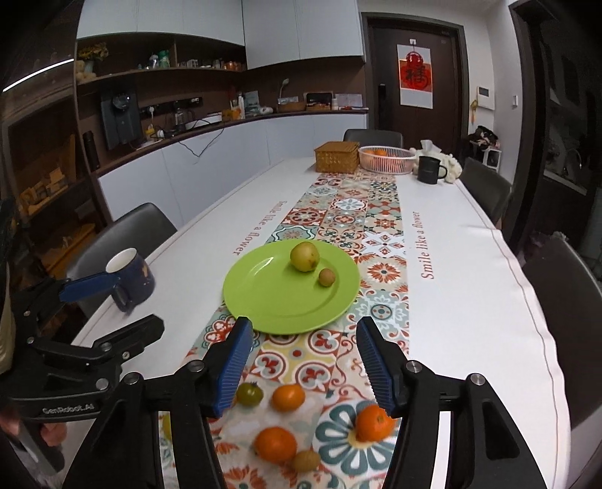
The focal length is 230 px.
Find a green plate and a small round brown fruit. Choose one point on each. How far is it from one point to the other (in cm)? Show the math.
Green plate: at (283, 299), depth ~ 34.5 cm
Small round brown fruit: at (327, 277), depth ~ 35.1 cm
Offset in the image plane ~ 7.4 cm
Depth offset = 35.1 - 34.5 = 0.6 cm
Straight-line distance = sqrt(offset in the image plane**2 + depth offset**2) = sqrt(7.4**2 + 0.6**2) = 7.4 cm
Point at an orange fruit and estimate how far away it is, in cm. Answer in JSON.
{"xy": [274, 444], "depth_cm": 15.7}
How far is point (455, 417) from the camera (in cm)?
5.8
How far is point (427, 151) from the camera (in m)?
0.806
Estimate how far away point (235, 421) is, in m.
0.202
